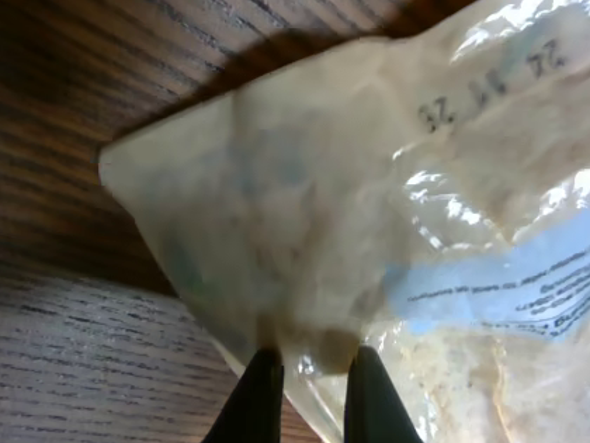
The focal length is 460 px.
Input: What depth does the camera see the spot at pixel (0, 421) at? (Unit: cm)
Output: Depth: 9.6 cm.
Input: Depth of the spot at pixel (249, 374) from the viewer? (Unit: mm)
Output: Depth: 81 mm.
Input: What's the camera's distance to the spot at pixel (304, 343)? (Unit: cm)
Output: Its depth is about 10.0 cm.
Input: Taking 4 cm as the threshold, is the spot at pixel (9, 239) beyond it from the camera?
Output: yes
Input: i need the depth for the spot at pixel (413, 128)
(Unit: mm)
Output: Estimated at 87 mm.
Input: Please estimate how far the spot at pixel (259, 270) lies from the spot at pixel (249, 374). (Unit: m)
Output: Around 0.021 m.
